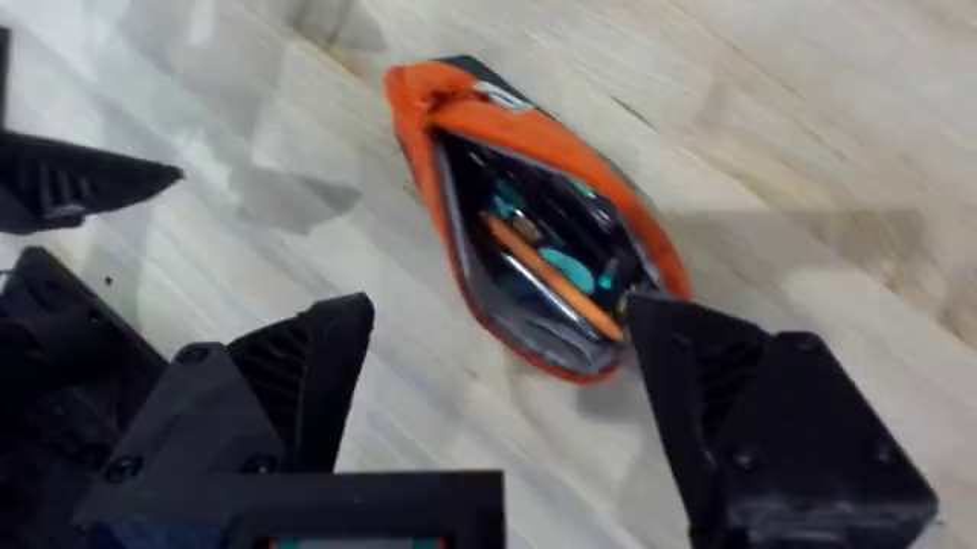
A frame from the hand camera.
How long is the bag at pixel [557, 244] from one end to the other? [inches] 7.9
